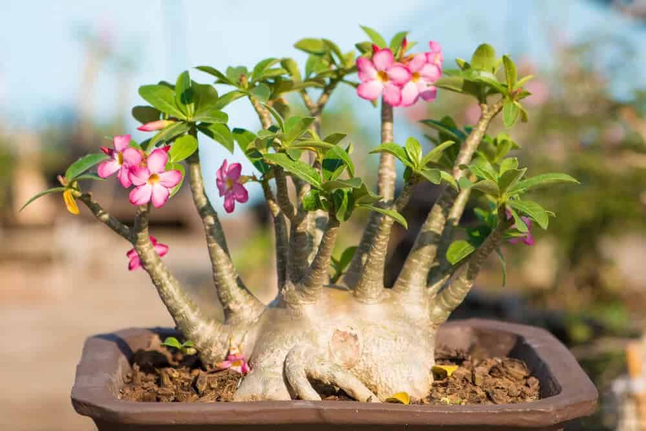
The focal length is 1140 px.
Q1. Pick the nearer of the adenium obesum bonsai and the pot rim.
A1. Closer: the pot rim

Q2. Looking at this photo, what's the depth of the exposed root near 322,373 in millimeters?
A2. Roughly 845 mm.

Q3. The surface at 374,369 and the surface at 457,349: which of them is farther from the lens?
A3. The surface at 457,349 is the farther one.

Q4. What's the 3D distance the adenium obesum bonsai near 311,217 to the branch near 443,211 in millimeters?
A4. That's roughly 110 mm.

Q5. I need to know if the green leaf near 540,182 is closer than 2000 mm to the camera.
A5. Yes

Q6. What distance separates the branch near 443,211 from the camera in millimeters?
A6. Looks like 936 mm.

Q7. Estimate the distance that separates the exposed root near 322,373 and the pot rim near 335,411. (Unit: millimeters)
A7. Approximately 72 mm.

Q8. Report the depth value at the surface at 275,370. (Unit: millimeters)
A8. Maybe 868 mm.

